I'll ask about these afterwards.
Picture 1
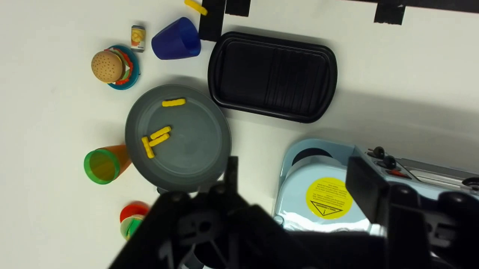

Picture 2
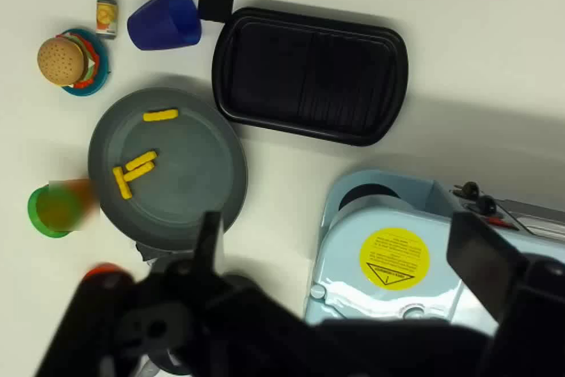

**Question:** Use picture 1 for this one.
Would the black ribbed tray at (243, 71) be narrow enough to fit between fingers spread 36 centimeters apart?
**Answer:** Yep

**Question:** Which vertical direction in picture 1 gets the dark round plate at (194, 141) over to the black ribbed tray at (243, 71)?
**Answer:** Up

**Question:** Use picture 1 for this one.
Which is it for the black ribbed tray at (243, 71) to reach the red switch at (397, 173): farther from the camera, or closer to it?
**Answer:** Closer

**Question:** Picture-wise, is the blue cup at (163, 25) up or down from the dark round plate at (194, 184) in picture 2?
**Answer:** Up

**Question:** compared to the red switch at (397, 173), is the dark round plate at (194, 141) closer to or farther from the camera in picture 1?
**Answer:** Farther

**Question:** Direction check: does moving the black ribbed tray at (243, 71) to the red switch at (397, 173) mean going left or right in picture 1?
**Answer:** Right

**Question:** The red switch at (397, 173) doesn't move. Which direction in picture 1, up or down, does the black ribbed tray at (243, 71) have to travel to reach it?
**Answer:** Down

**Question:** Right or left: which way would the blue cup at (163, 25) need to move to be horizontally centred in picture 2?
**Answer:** Right

